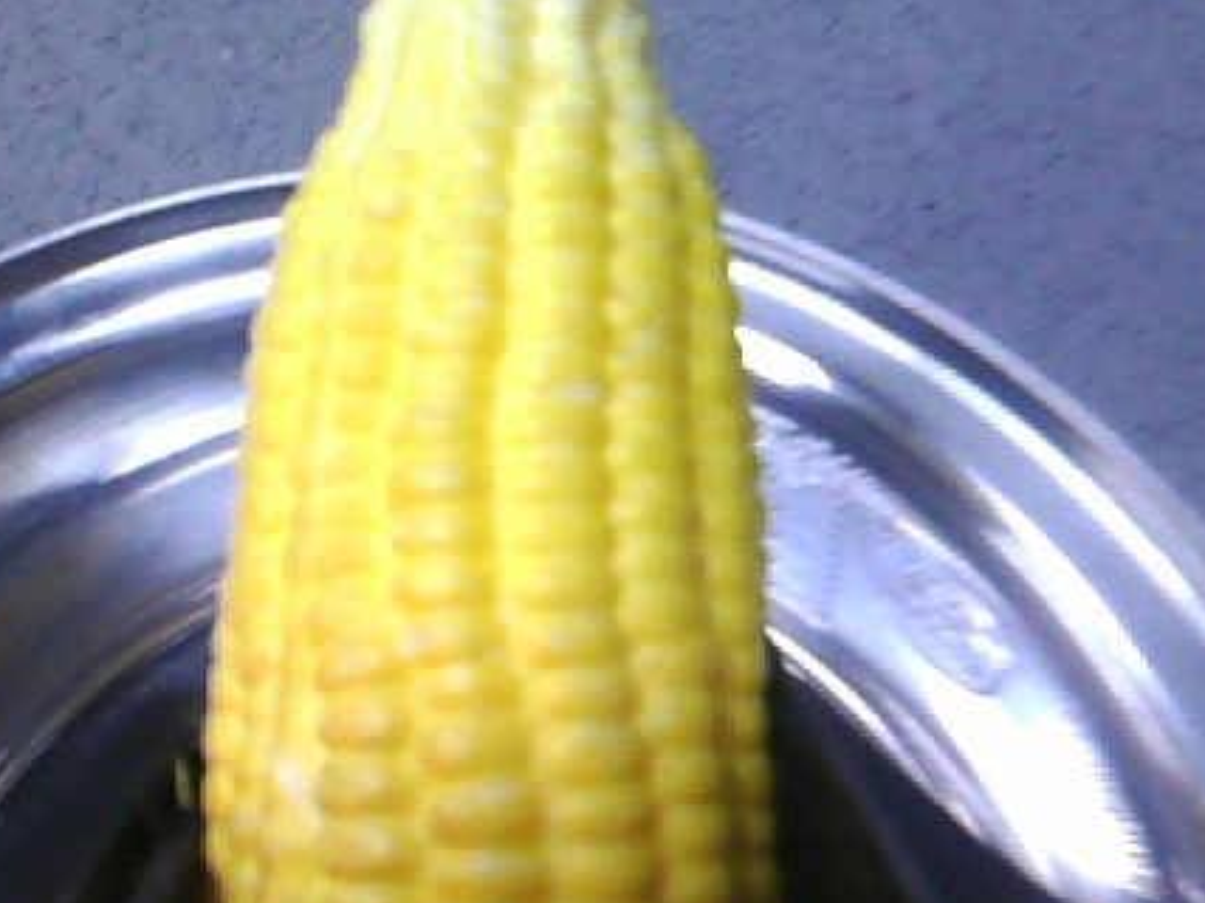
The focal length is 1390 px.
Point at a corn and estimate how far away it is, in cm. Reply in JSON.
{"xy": [489, 797], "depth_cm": 7.6}
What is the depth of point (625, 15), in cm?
10.3
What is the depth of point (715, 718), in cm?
8.4
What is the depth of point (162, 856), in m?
0.086
